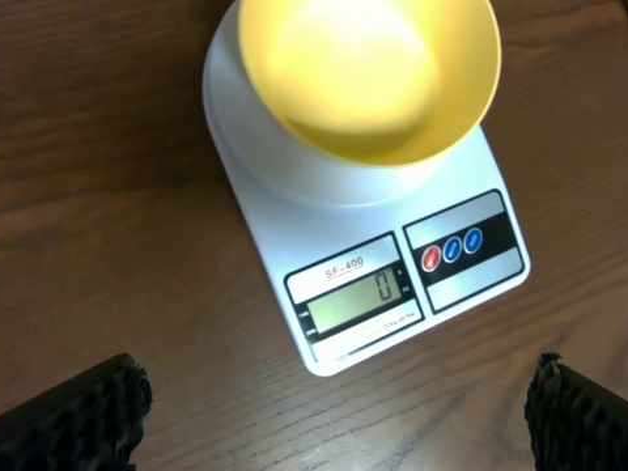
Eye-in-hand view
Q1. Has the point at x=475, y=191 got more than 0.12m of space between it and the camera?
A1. Yes.

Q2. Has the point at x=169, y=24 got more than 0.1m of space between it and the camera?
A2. Yes.

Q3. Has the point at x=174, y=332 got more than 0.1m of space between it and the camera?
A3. Yes.

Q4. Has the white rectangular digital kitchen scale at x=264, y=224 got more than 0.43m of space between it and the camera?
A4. No.

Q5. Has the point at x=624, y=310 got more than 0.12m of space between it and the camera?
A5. Yes.

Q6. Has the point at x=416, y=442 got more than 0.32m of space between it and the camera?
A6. No.

